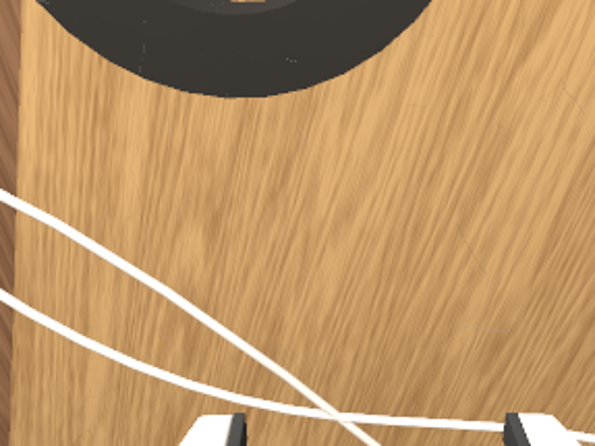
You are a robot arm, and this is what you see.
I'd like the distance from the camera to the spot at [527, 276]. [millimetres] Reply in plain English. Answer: 200 millimeters.
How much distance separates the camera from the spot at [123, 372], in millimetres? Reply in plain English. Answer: About 227 millimeters.
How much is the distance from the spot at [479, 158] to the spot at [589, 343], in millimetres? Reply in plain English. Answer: ~81 millimeters
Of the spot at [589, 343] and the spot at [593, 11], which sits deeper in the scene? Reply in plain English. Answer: The spot at [589, 343] is more distant.
